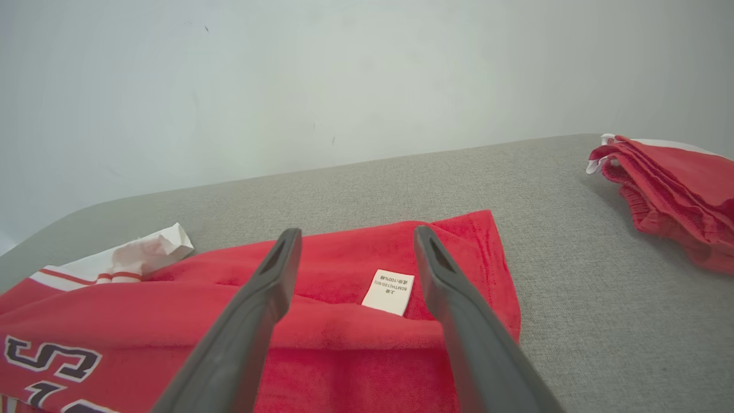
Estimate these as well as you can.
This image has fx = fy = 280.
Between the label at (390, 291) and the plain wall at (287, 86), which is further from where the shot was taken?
That's the plain wall.
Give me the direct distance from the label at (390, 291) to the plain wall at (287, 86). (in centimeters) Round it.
Looks like 51cm.
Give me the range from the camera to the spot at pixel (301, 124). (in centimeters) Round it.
Roughly 58cm from the viewpoint.
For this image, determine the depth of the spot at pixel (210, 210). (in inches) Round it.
Close to 15in.
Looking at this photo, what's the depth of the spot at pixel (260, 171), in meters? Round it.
It's about 0.64m away.
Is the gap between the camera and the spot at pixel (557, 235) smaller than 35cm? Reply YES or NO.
YES
